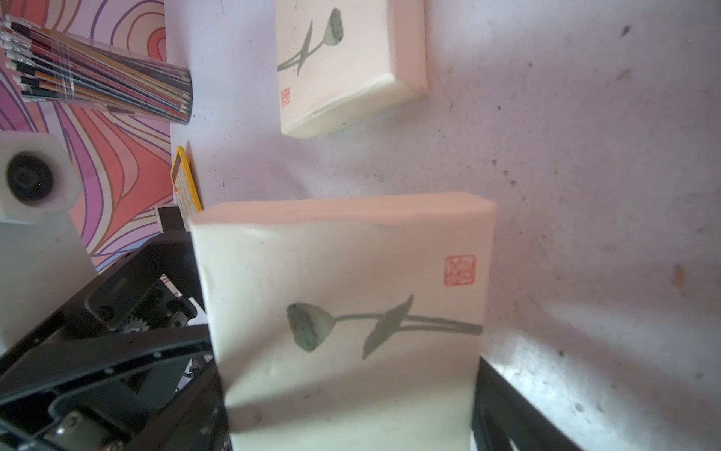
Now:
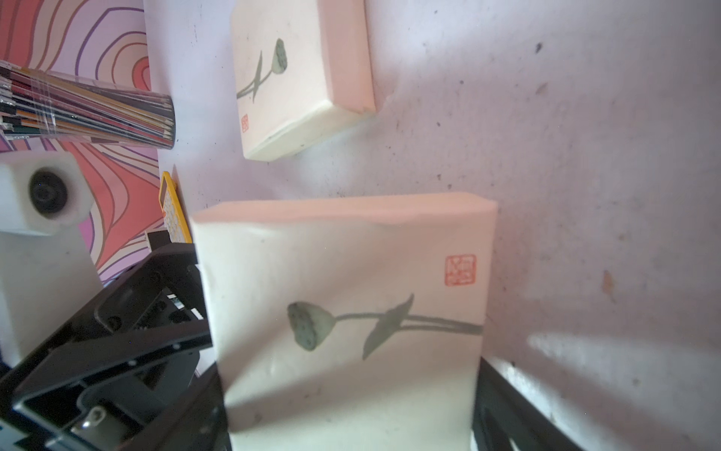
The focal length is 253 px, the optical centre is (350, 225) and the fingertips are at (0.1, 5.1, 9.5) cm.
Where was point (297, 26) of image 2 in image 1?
out of view
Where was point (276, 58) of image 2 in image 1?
[330, 28]
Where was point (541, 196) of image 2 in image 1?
[611, 185]
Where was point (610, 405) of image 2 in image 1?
[667, 397]
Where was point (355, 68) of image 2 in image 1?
[414, 45]
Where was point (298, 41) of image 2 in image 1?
[359, 11]
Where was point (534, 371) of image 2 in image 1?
[585, 361]
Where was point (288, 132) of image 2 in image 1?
[336, 107]
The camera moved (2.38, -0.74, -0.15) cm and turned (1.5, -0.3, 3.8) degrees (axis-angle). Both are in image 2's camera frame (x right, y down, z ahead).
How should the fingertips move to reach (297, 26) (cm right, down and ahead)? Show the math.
Match in image 1: out of view, so can't triangulate
Estimated depth ≈ 12.6 cm
Right of the camera ≈ -2.6 cm
Down from the camera ≈ -9.3 cm
Offset = (right, down, depth) − fingertips = (-2.6, -9.3, 12.6) − (0.1, 5.1, 9.5) = (-2.7, -14.4, 3.1) cm
Between the fingers? no
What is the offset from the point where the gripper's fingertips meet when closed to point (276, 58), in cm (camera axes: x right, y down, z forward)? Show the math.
Match in image 1: (330, 28)
Lens distortion: small
Corrected for the turn = (330, 28) rotated by (-1.5, 0.3, -3.8) degrees = (319, 40)
Shift in x = 319 − 276 = 43 px
Pixels from centre = 319 − 350 = -31 px
Depth = (focal length × move right − pixels from centre × move ahead) ÷ shift = (253 × 2.38 − (-31) × (-0.15)) ÷ 43 = (602.14 − 4.65) ÷ 43 = 597.49 ÷ 43 = 13.9 cm
Right of the camera ≈ -4.0 cm
Down from the camera ≈ -8.6 cm
Offset = (right, down, depth) − fingertips = (-4.0, -8.6, 13.9) − (0.1, 5.1, 9.5) = (-4.1, -13.7, 4.4) cm
Between the fingers? no
